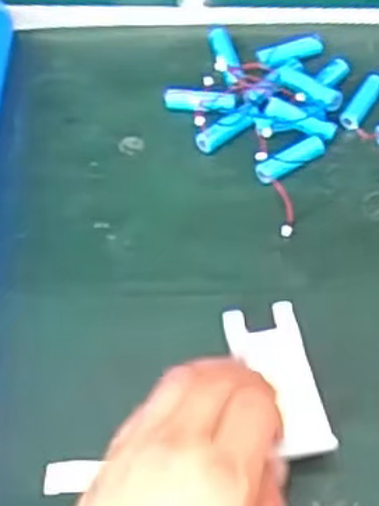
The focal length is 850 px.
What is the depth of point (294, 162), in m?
0.56
